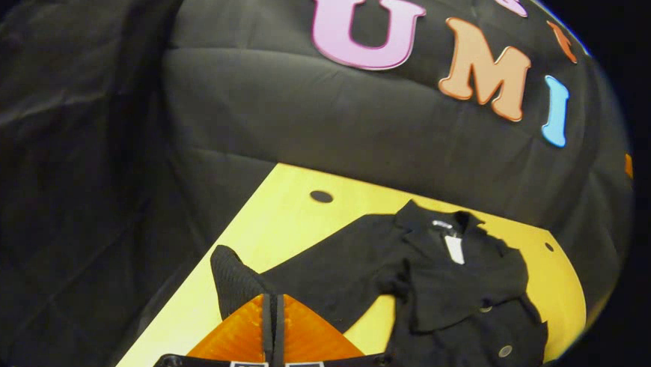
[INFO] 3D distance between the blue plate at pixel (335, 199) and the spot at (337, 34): not visible
[INFO] camera-nearest of the spot at (349, 355) and the spot at (101, 84): the spot at (349, 355)
[INFO] the yellow table at pixel (284, 221) depth value: 40.6 cm
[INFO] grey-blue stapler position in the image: grey-blue stapler not visible
